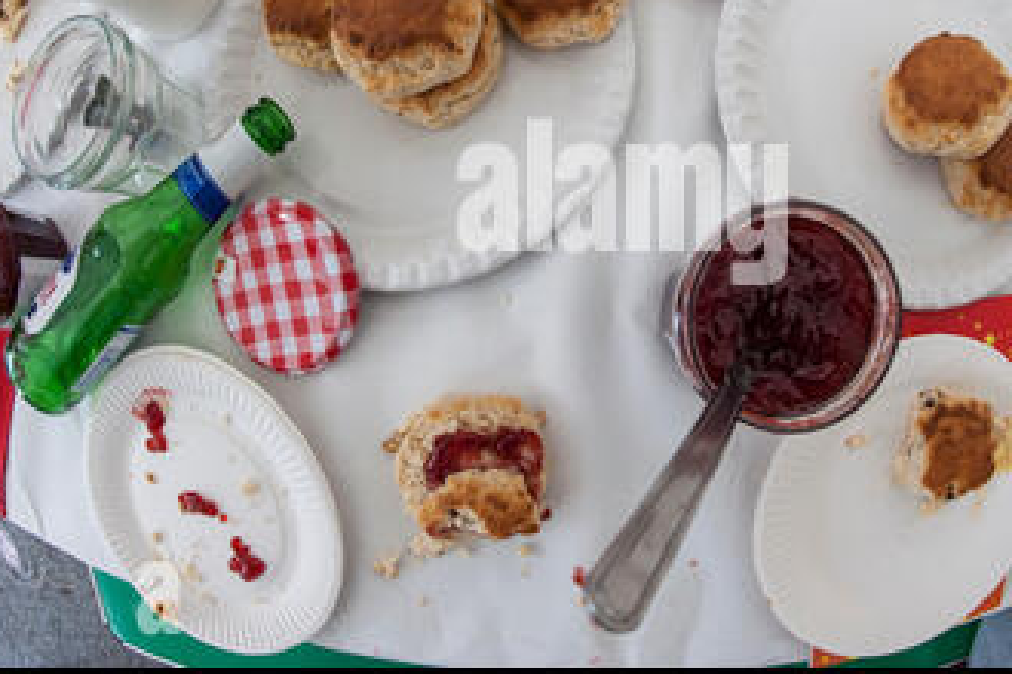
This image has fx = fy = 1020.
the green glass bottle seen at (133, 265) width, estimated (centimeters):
5.0
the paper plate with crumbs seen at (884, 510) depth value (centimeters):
50.6
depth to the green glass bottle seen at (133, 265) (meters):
0.476
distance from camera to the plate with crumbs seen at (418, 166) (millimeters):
491
